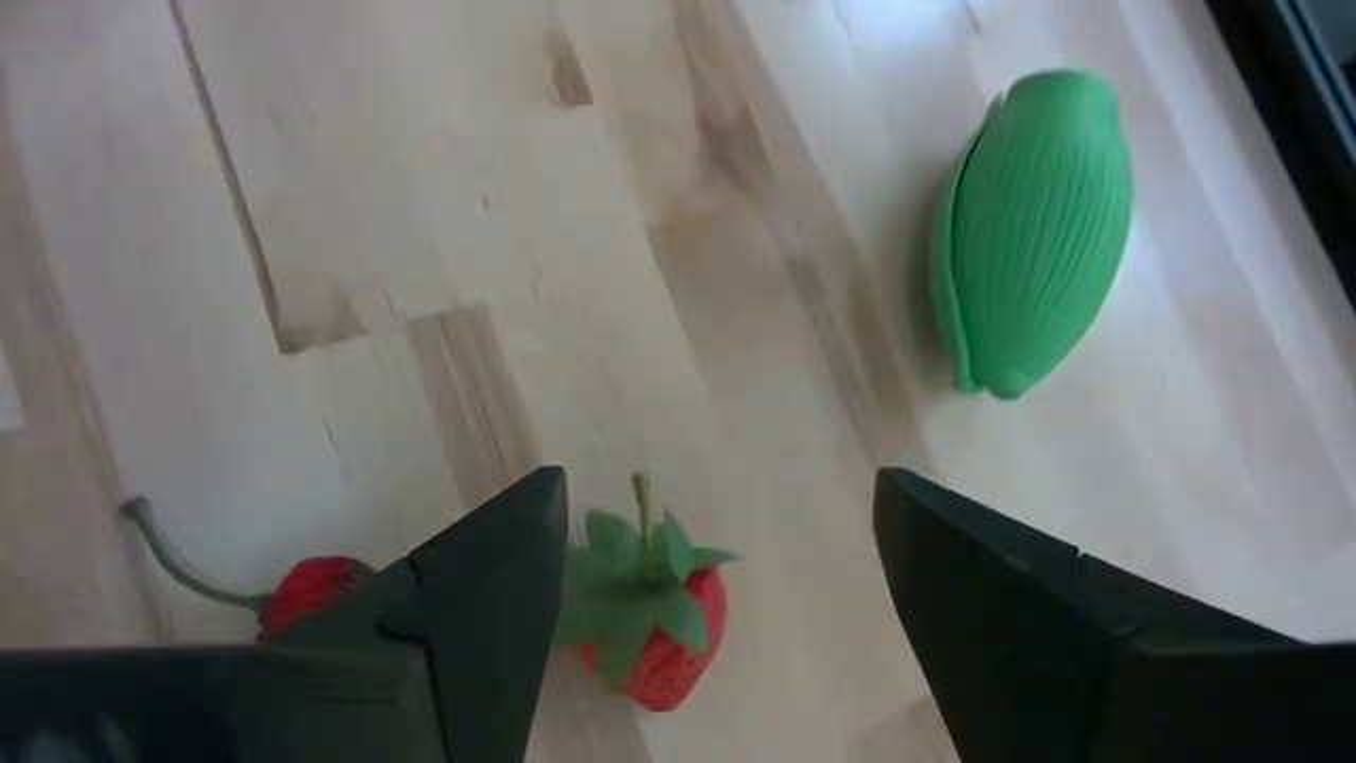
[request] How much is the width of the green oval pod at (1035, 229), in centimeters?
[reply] About 4.9cm.
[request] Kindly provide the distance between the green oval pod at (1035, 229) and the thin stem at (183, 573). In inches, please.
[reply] It comes to 8.2in.
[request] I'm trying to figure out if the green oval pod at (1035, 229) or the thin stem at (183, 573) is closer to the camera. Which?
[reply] That would be the thin stem.
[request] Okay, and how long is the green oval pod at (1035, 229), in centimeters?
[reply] It's about 9.2cm long.
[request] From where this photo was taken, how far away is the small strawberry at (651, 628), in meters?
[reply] I'd estimate 0.123m.
